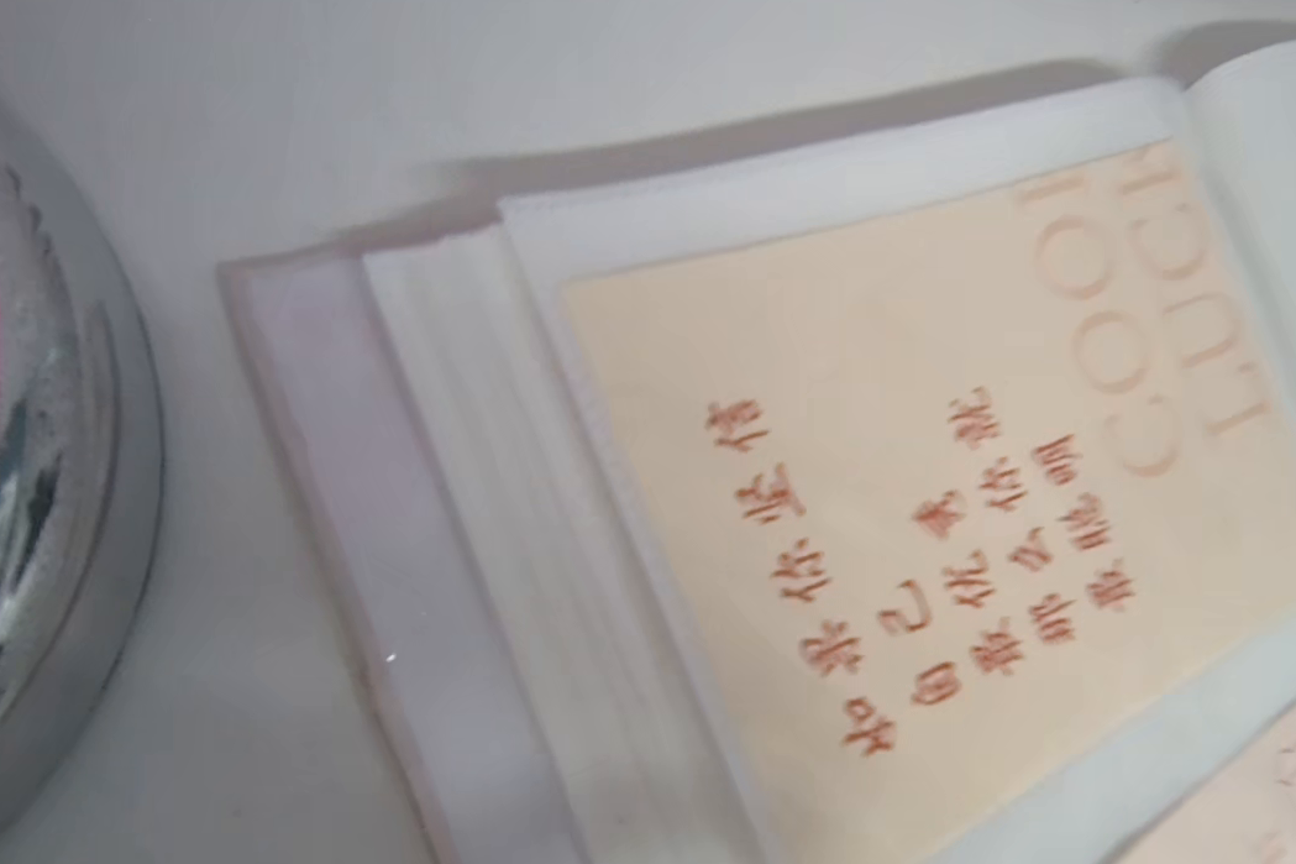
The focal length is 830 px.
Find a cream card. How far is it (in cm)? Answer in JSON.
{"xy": [954, 436], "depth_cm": 18.1}
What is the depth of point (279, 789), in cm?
13.1
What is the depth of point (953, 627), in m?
0.17
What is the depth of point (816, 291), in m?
0.17
